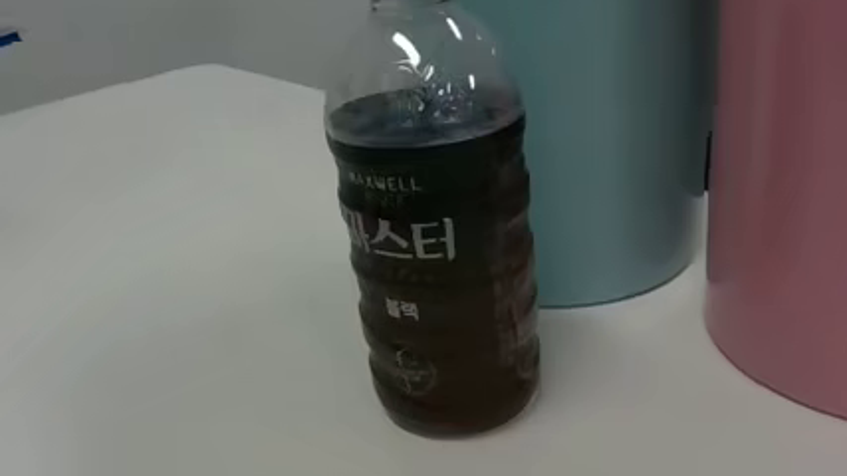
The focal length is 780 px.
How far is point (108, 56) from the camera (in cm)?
130.3
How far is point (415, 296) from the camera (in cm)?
26.8
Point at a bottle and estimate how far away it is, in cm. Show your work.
Pixel: (429, 187)
Edges: (338, 190), (525, 155)
Size in pixels = sqrt((525 - 338)^2 + (190 - 155)^2) = 190 px
Real size: about 6.4 cm
Depth = focal length * real size / size in pixels = 780 * 6.4 / 190 = 26.3 cm
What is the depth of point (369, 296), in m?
0.282
